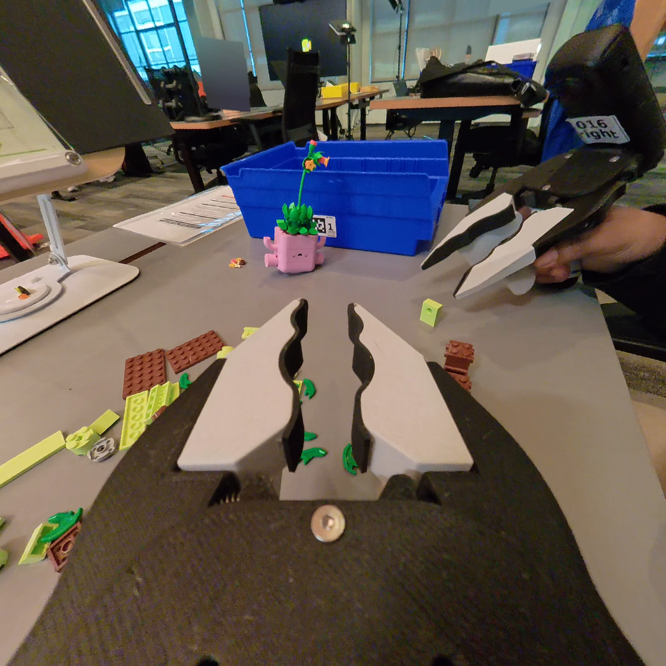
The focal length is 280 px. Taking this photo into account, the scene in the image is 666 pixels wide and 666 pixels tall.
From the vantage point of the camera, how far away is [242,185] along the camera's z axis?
1.280 ft

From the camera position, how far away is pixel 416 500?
6.2cm

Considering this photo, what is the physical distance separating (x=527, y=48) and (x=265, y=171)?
7.940 ft

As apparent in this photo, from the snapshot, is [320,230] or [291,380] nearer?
[291,380]

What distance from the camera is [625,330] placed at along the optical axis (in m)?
0.284

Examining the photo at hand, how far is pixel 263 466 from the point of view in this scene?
0.066 meters

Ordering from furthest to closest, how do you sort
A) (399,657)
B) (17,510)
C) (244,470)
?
(17,510) > (244,470) > (399,657)

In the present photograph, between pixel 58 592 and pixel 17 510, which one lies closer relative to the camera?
pixel 58 592

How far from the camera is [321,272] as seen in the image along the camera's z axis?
0.363m

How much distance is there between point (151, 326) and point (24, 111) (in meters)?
0.223

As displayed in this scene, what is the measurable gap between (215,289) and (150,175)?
16.122ft

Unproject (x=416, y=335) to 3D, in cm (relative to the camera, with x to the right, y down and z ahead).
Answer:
(7.8, 0.2, 26.3)

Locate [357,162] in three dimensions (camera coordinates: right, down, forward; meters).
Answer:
(0.043, -0.305, 0.499)

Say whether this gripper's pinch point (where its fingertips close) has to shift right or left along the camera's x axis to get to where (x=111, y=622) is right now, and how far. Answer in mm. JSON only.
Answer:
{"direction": "left", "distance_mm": 31}

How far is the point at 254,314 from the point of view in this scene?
30.3 cm

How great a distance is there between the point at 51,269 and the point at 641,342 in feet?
2.336

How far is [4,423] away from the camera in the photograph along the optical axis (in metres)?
0.217

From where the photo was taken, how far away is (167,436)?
6.9 cm

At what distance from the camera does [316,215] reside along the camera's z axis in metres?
0.385

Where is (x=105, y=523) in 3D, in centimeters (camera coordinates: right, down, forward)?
(-4.3, 3.6, 5.3)

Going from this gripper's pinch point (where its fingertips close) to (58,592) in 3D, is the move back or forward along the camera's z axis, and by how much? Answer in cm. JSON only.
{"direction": "back", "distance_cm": 10.6}

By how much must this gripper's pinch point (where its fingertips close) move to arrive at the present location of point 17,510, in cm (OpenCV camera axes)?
(-19.1, 12.2, 1.6)

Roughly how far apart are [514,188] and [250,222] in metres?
0.346

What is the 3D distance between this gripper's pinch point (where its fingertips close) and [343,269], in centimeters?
22.2

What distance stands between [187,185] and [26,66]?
12.651ft

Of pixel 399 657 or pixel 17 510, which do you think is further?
pixel 17 510

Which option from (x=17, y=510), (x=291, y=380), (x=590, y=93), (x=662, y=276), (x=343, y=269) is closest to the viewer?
(x=291, y=380)
